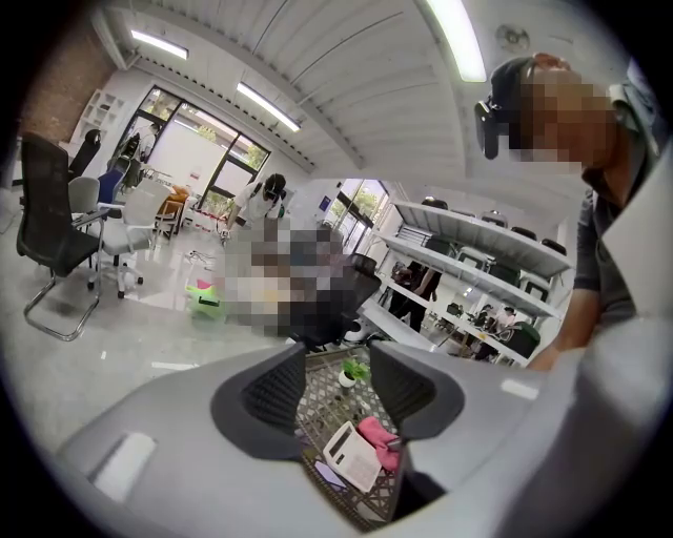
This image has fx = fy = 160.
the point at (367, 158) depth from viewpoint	2.60m
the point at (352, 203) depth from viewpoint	5.78m
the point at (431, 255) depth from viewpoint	1.26m
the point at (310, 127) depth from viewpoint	2.35m
